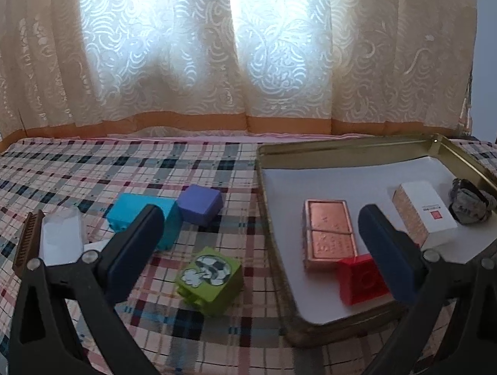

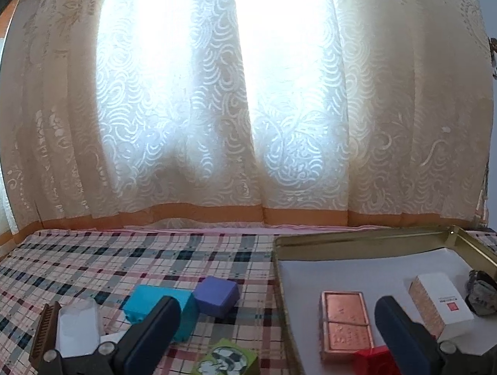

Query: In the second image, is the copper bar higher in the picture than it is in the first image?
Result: No
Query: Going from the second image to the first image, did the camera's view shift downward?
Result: Yes
